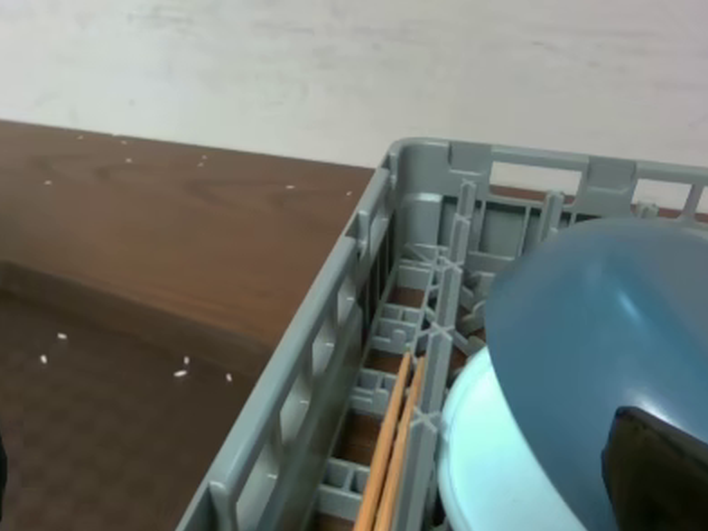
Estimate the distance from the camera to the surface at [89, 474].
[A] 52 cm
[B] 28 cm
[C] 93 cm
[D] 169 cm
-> B
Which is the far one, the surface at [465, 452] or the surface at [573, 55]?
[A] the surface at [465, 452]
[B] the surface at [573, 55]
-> B
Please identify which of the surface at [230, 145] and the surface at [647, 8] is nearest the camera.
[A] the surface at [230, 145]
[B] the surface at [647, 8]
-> B
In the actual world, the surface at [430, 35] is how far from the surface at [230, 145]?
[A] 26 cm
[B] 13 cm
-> A
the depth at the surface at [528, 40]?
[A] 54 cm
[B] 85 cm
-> A
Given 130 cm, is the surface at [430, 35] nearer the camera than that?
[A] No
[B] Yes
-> B
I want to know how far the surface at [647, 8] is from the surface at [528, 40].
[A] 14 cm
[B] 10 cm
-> B
